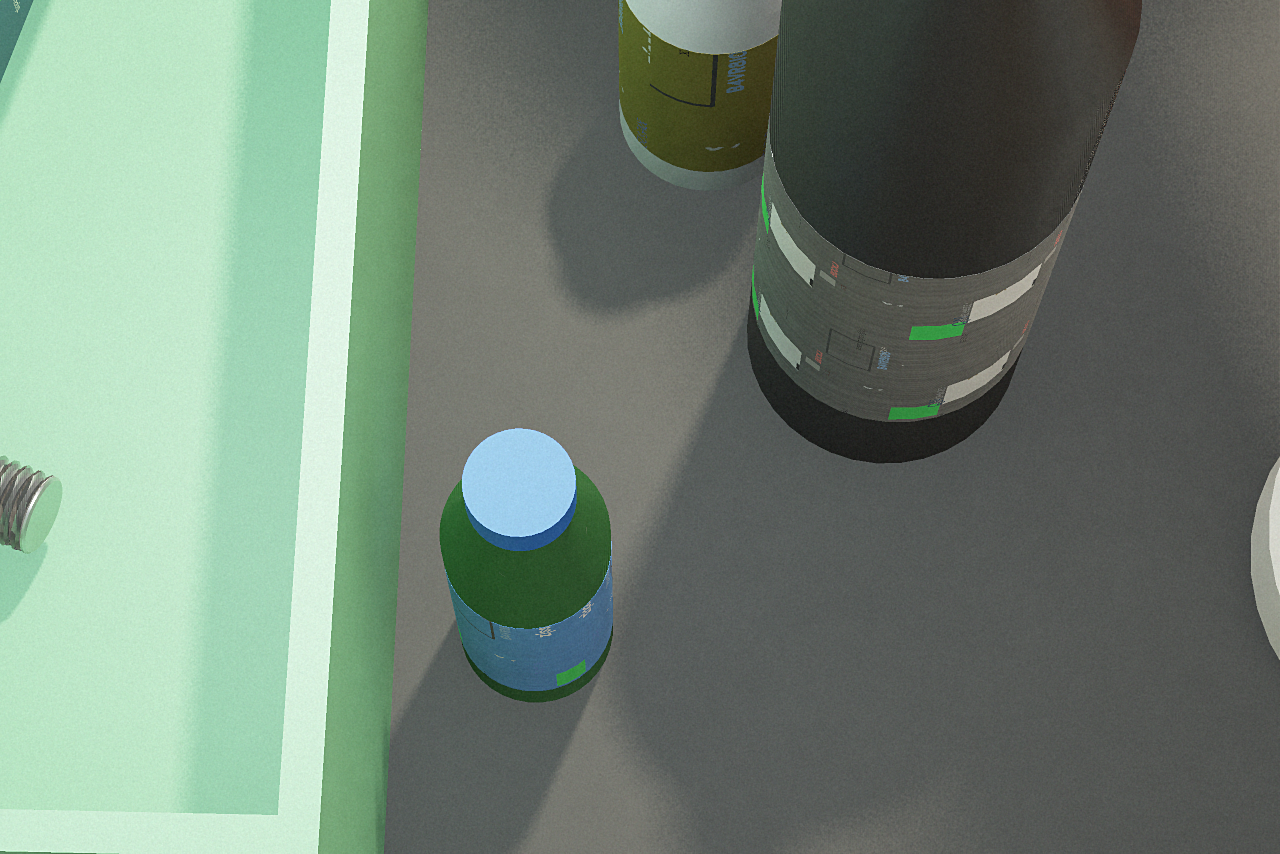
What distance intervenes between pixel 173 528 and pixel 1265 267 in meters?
0.36

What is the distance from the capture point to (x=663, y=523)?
879 mm

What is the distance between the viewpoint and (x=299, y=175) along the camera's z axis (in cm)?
91.5

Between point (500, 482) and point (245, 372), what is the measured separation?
0.620 feet

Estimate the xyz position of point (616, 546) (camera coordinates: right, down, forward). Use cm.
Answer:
(-0.7, 3.8, 87.7)

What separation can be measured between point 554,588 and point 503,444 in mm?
48

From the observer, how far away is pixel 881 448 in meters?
0.87

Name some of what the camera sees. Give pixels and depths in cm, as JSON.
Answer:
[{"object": "bottle", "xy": [529, 567], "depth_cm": 74.7}]

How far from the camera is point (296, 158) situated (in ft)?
3.01

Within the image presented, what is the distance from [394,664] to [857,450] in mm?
160

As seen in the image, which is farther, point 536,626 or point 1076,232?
point 1076,232

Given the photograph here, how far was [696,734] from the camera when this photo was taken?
2.811 ft

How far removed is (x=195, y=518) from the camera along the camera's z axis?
2.875 ft

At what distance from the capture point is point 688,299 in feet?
2.97

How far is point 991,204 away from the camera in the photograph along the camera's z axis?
2.284 ft

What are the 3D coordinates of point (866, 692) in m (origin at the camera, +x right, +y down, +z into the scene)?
(0.070, 0.082, 0.861)

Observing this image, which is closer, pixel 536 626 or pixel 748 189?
pixel 536 626

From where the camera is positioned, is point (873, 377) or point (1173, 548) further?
point (1173, 548)
